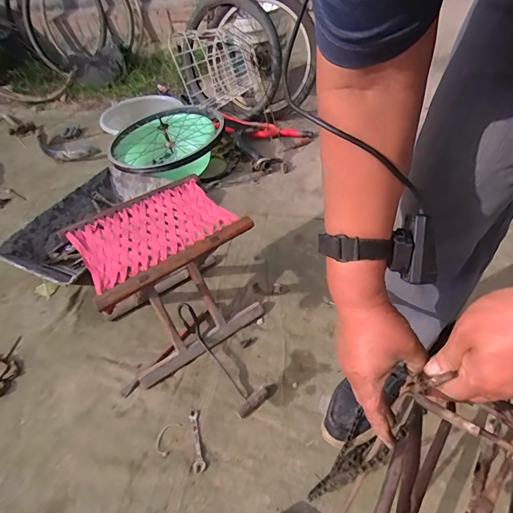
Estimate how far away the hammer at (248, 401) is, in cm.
85.7
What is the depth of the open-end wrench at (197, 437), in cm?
74.5
